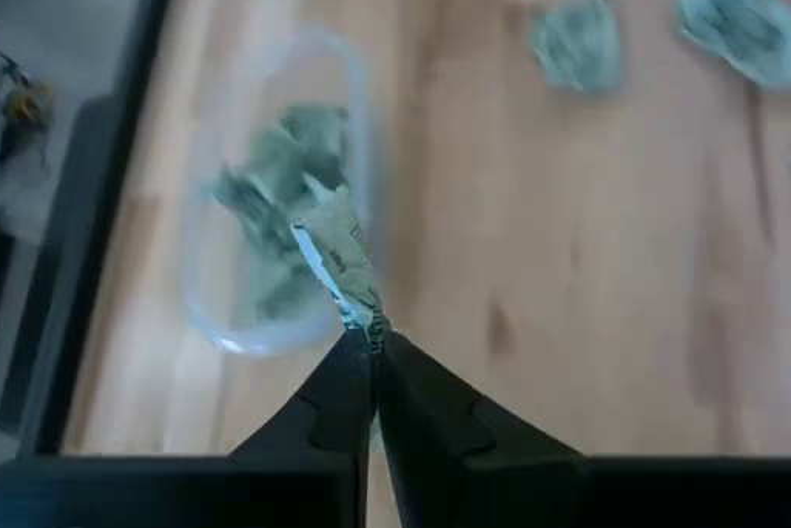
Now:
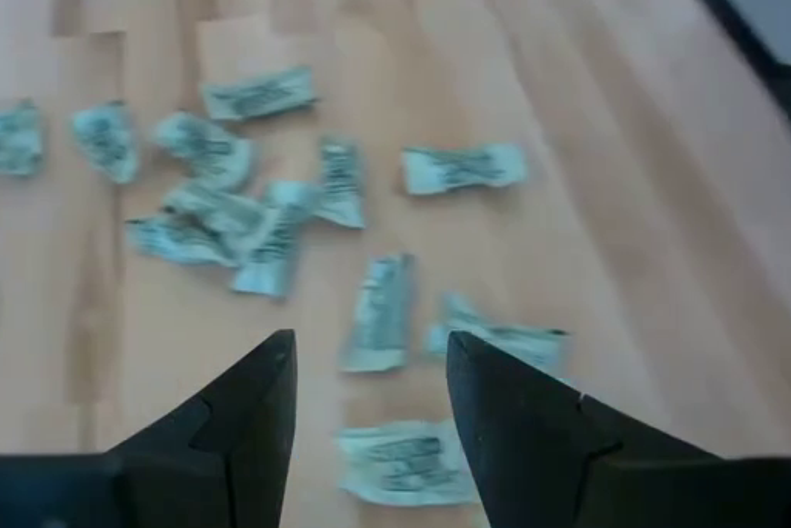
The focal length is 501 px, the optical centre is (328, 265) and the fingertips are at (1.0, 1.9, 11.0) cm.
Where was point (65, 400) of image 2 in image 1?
[694, 398]
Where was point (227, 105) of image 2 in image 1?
out of view
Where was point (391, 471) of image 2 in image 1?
out of view
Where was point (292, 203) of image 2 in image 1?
out of view
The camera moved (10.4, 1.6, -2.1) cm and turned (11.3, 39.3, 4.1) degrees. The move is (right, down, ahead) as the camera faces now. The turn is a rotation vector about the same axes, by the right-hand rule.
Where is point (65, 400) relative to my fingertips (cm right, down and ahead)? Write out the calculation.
Match in image 1: (694, 398)
Lens distortion: small
With the camera's turn undone = (694, 398) rotated by (-11.3, -39.3, -4.1) degrees = (318, 462)
Parallax in x = 318 - 65 = 253 px
Pixels from centre = 318 - 328 = -10 px
Depth = (focal length * move right - pixels from centre * move ahead) / parallax = (501 * 10.4 - (-10) * (-2.1)) / 253 = (5210.4 - 21) / 253 = 5189.4 / 253 = 20.5 cm
Right of the camera ~ -10.9 cm
Down from the camera ~ 5.6 cm
From the fingertips = (right, down, depth) - fingertips = (-10.9, 5.6, 20.5) - (1.0, 1.9, 11.0) = (-11.9, 3.7, 9.5) cm
Would the fingertips close on that exact spot? no
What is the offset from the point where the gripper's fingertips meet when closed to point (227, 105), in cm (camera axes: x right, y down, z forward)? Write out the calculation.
Match in image 1: out of view, so can't triangulate
Depth by eye ~ 26.0 cm
Right of the camera = (x - centre x) * depth / focal length = (227 - 328) * 26.0 / 501 = -5.2 cm
Down from the camera = (y - centre y) * depth / focal length = (105 - 265) * 26.0 / 501 = -8.3 cm
From the fingertips = (right, down, depth) - fingertips = (-5.2, -8.3, 26.0) - (1.0, 1.9, 11.0) = (-6.2, -10.2, 15.0) cm
Would the fingertips close on that exact spot? no
